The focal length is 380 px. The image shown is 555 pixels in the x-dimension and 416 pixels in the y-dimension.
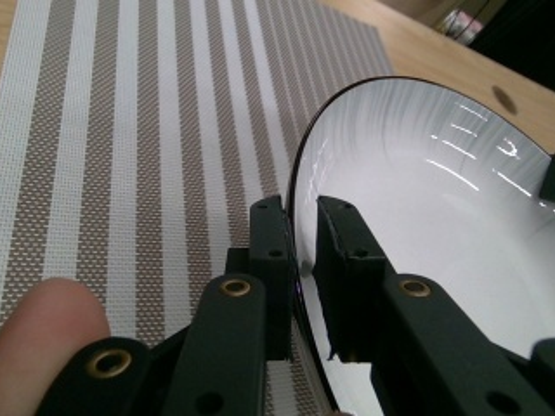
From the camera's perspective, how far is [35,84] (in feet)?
0.557

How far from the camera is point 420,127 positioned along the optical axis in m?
0.189

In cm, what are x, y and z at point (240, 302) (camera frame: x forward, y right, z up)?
(6.6, -0.7, -1.7)

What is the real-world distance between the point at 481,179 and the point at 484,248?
3.4 centimetres

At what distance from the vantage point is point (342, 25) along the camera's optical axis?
14.06 inches

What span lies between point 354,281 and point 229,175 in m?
0.140

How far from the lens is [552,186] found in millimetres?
179

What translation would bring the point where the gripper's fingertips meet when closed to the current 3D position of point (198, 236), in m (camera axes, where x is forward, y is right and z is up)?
(0.064, -0.044, -0.006)

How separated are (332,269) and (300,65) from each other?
0.785 feet

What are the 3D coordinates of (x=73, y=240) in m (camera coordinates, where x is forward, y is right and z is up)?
(0.148, -0.082, -0.013)

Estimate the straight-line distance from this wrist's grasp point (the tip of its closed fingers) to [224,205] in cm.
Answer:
8.7

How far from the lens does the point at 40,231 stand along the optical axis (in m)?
0.144

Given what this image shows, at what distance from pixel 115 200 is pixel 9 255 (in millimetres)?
45

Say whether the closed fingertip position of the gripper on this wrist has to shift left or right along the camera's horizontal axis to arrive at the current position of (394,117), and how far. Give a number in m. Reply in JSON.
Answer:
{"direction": "right", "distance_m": 0.050}

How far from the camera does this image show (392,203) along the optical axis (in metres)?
0.171

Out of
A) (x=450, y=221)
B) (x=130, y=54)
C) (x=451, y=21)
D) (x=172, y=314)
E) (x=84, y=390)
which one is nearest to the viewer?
(x=84, y=390)

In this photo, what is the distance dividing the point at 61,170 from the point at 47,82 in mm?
48

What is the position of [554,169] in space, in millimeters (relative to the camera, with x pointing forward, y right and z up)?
(179, 130, 18)

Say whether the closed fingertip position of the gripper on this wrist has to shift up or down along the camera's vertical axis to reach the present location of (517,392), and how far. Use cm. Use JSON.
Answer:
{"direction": "down", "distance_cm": 1.6}

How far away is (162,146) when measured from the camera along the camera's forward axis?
0.190 meters

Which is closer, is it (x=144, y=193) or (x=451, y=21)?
(x=144, y=193)

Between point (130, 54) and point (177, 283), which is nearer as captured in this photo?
point (177, 283)

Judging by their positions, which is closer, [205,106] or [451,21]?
[205,106]

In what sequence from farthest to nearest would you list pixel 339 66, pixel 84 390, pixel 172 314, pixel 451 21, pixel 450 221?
pixel 451 21 > pixel 339 66 > pixel 450 221 > pixel 172 314 > pixel 84 390

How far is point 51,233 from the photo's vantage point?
145 mm

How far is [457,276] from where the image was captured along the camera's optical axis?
17.6cm
